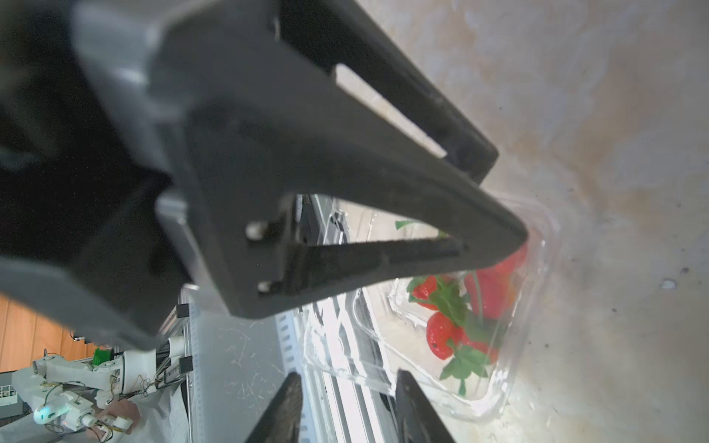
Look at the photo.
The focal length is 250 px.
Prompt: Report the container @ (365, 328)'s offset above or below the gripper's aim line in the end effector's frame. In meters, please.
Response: down by 0.074

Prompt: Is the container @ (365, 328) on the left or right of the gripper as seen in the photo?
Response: right

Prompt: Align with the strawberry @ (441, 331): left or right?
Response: right

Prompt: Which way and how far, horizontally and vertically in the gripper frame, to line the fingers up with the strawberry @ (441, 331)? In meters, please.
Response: right by 0.056, down by 0.034

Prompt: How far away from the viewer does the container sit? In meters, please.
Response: 0.209

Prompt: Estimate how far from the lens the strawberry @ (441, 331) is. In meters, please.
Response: 0.155

